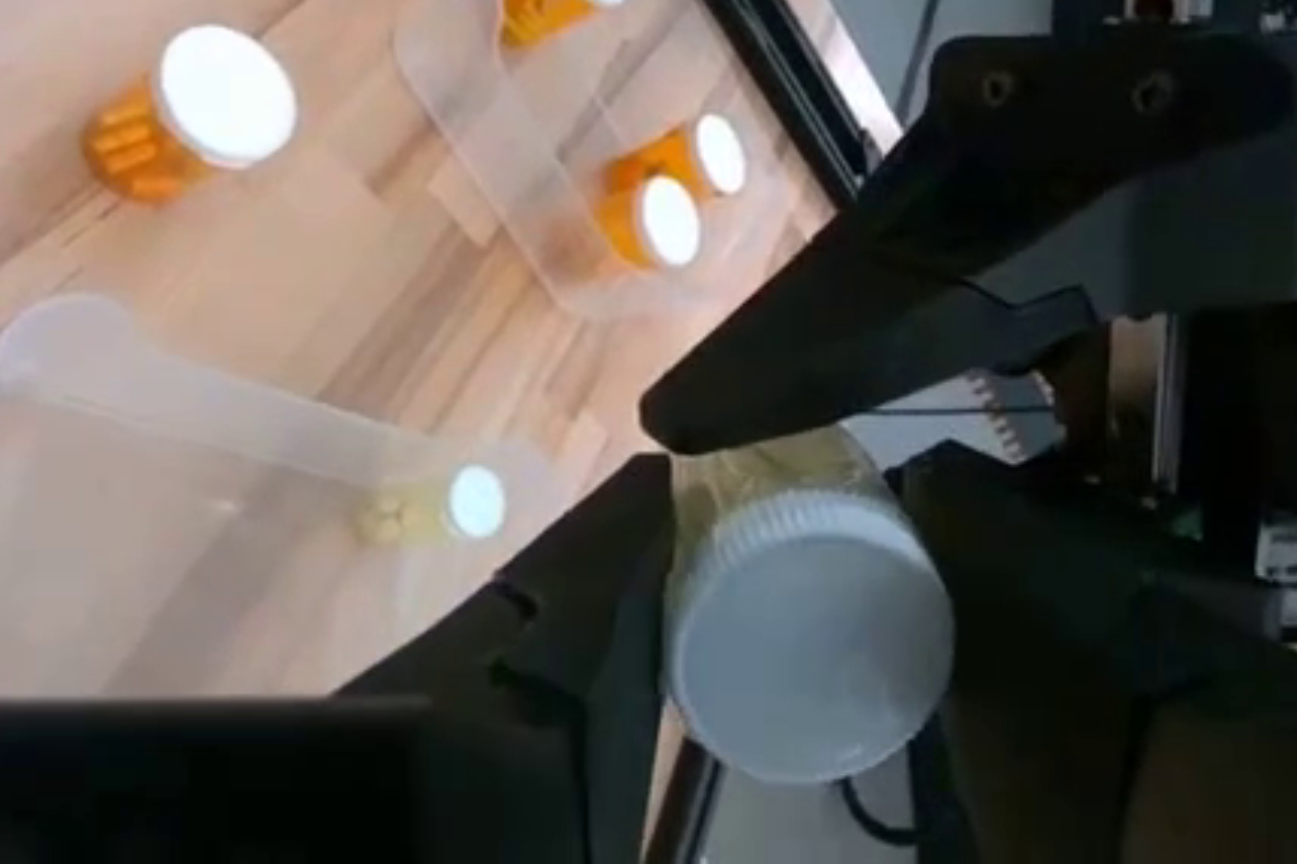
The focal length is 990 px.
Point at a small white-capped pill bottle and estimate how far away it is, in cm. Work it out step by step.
Pixel: (807, 632)
Endpoints: (767, 443), (835, 776)
Size in pixels = √((835 − 767)² + (776 − 443)²) = 340 px
True size ≈ 3.4 cm
Distance = focal length × true size / size in pixels = 990 × 3.4 / 340 = 9.9 cm
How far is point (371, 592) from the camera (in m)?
0.406
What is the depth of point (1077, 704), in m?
0.069
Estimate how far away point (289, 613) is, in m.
0.375
